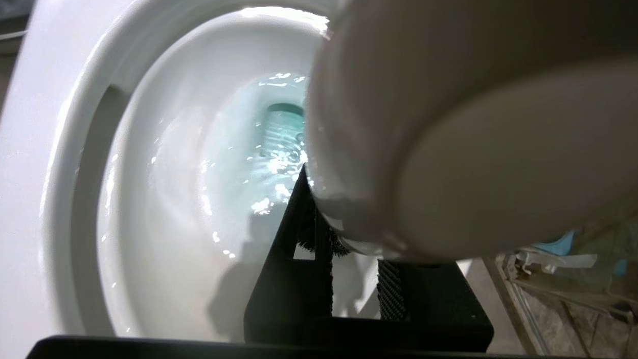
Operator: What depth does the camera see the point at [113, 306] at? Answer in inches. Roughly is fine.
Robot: ~11 in
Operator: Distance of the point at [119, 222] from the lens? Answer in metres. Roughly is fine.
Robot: ~0.30 m
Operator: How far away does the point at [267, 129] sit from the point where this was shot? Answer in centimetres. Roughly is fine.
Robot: ~44 cm
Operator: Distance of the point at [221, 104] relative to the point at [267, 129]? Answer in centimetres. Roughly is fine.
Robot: ~8 cm
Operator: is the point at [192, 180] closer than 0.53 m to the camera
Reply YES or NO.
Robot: YES
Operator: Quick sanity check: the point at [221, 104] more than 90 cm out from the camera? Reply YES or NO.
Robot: NO
